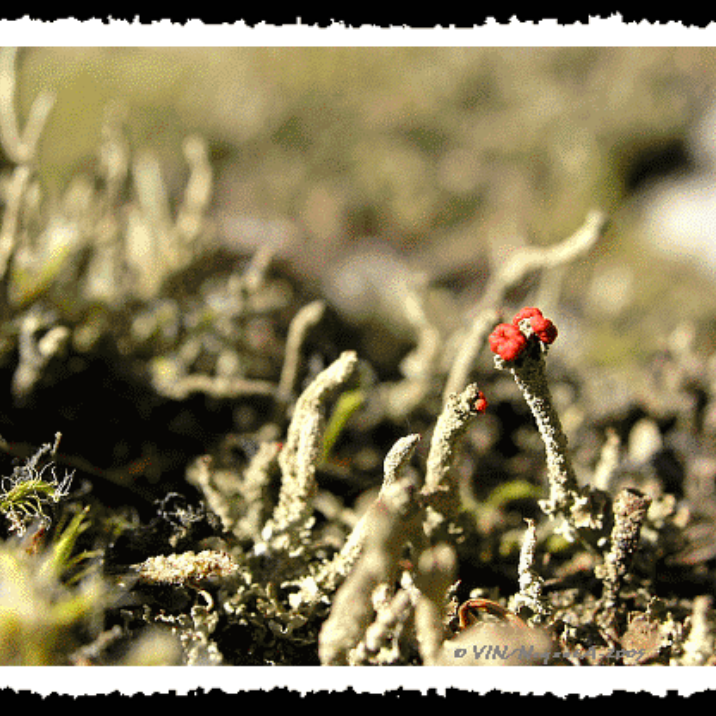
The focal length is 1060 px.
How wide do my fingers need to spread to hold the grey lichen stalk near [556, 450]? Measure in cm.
0.2
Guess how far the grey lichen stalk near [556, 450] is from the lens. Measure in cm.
9.7
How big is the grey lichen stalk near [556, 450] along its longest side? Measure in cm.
2.2
